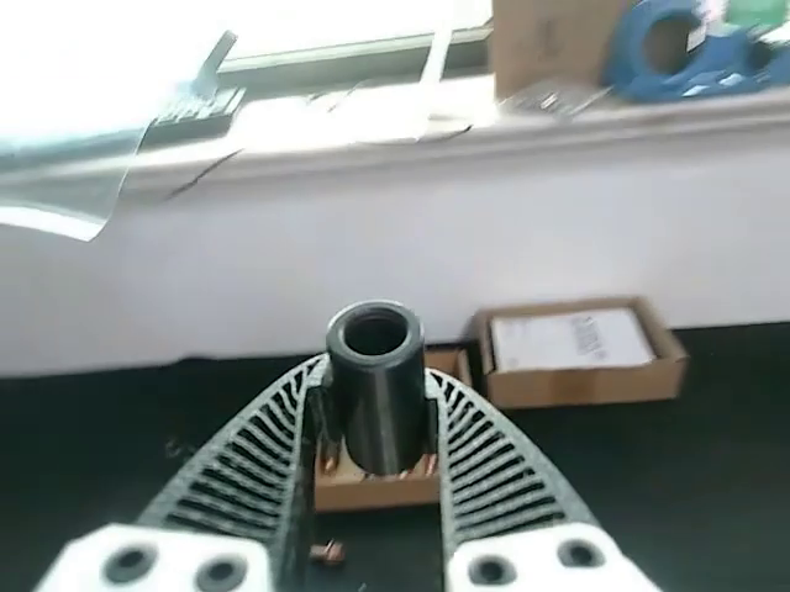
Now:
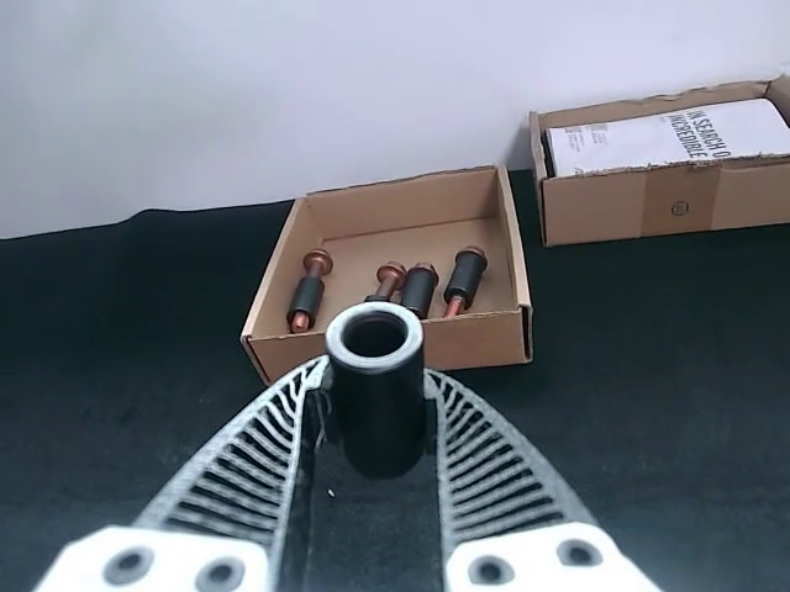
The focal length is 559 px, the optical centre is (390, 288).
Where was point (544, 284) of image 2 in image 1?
hidden
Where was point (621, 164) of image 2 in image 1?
[538, 356]
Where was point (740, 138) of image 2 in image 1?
[612, 341]
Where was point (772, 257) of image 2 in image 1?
[630, 427]
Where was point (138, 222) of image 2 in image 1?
[181, 366]
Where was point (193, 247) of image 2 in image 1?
[232, 394]
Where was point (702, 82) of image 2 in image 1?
[592, 293]
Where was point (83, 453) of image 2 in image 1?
hidden
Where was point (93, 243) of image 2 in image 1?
[147, 385]
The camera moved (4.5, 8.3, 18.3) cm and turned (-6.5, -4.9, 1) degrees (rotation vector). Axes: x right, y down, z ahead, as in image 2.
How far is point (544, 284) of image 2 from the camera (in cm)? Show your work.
In image 1: hidden, so can't triangulate
Depth ≈ 35.3 cm
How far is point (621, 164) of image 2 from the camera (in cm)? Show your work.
In image 1: (538, 356)
Lens distortion: small
Without the rotation = (538, 356) rotated by (6.5, 4.9, -1) degrees = (590, 290)
Shift in y = 290 − 164 = 126 px
Pixels from centre = 290 − 288 = 2 px
Depth = (focal length × move down − pixels from centre × move ahead) ÷ shift = (559 × 8.3 − 2 × 18.3) ÷ 126 = (4639.7 − 36.6) ÷ 126 = 4603.1 ÷ 126 = 36.5 cm
